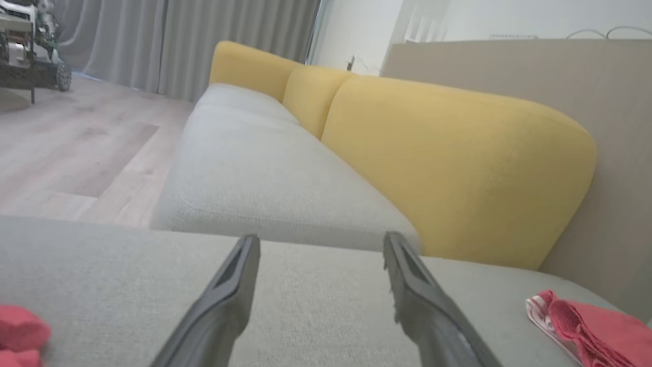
> How far away does the spot at (185, 331) sit from the point where this was shot in cm?
about 6.4 cm
> Farther one, the spot at (586, 12) or the spot at (461, 190)?
the spot at (586, 12)
> I'd like the distance from the camera to the spot at (573, 159). I need it in cm.
about 67.6 cm
> What's the depth to the spot at (258, 56) in cm?
about 271.9 cm
> Camera distance of the spot at (242, 54) in cm?
about 268.1 cm
